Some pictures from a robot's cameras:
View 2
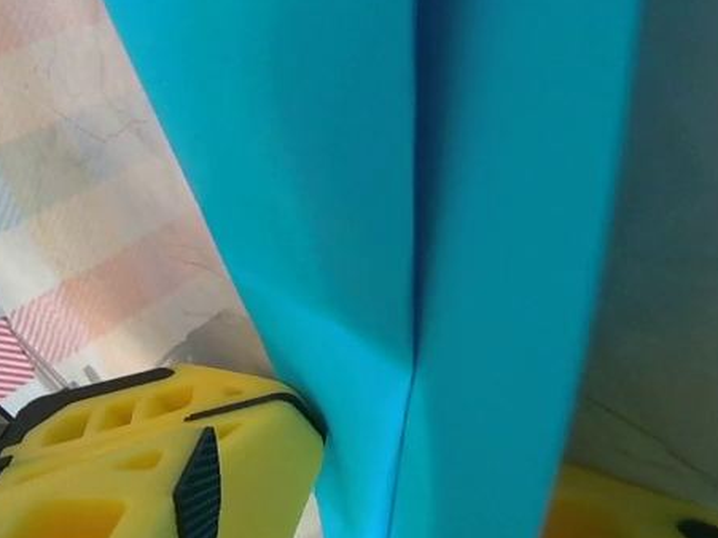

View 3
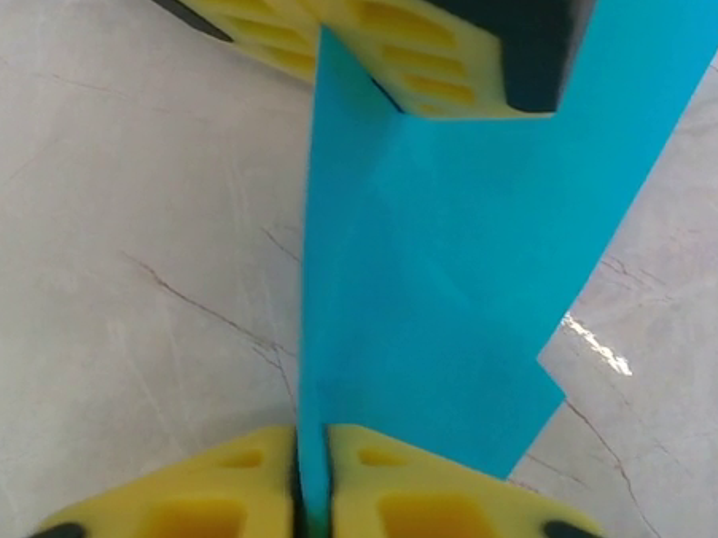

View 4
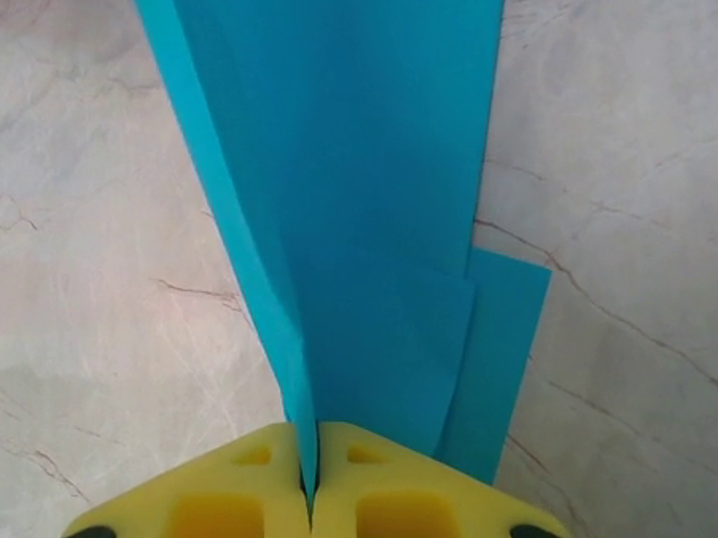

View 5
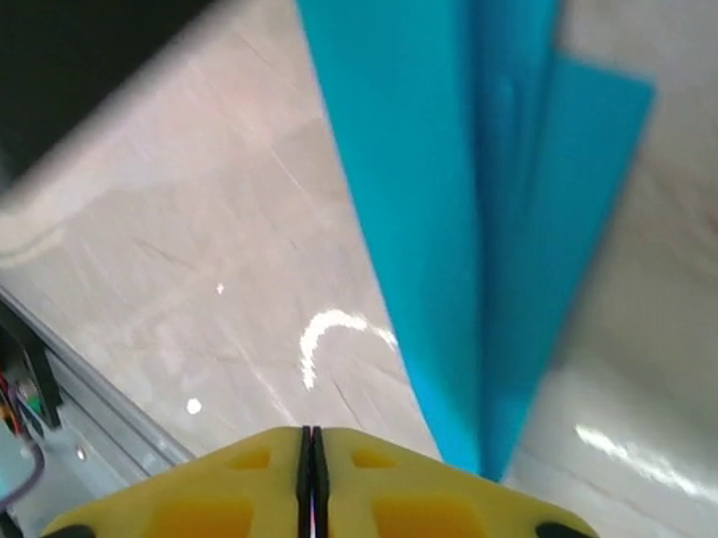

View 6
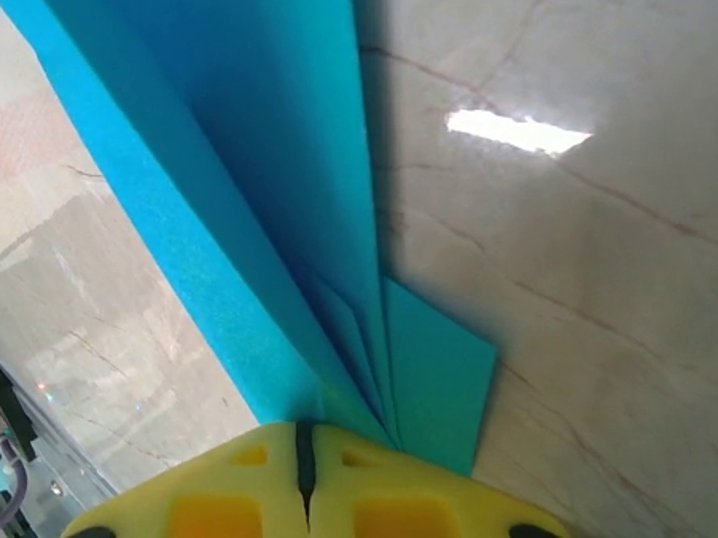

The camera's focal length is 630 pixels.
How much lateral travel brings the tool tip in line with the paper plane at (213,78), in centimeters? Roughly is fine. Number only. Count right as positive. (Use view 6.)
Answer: -1
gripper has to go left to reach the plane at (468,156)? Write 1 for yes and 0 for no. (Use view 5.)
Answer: 0
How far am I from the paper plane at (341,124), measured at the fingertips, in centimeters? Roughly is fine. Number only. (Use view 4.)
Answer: 5
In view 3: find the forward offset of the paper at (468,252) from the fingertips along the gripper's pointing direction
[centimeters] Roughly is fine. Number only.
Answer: 3
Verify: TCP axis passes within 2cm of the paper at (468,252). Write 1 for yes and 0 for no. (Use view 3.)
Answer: 0
